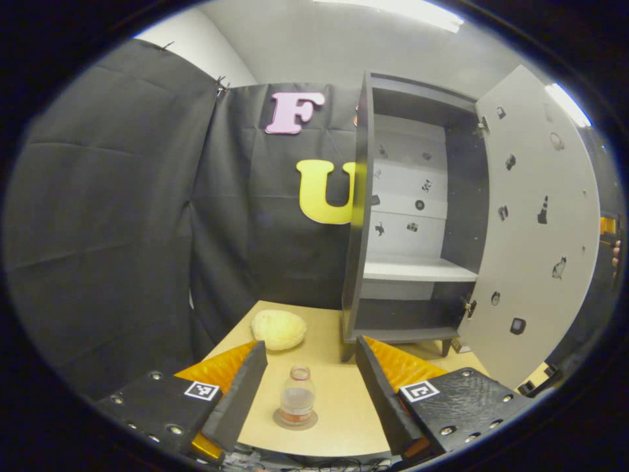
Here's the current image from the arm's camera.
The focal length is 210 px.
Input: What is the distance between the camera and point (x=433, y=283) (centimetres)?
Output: 73.9 cm
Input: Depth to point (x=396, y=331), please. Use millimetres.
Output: 520 mm
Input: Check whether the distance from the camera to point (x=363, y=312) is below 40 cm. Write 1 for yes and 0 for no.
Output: 0
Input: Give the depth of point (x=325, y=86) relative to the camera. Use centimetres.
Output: 91.3 cm
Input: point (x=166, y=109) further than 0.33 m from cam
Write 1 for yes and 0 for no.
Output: 1
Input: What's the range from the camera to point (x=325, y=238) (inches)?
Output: 35.9 in
